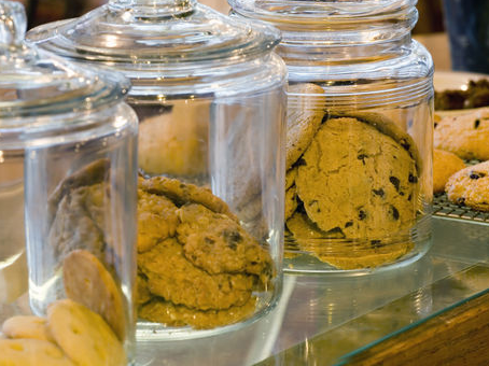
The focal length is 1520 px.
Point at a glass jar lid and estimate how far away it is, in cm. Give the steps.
Position in the image: (153, 24)
Edges: (32, 30), (276, 30)
Size in the image = 276 - 32 = 244 px
Actual size ≈ 15.3 cm
Distance from the camera = focal length × actual size / size in the image = 1520 × 15.3 / 244 = 95.3 cm
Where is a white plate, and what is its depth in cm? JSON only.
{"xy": [461, 83], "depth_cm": 156.3}
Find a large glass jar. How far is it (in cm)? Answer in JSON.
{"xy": [192, 145], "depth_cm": 99.0}
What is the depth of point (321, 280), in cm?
104.4
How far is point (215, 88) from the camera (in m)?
0.958
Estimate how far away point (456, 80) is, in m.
1.574
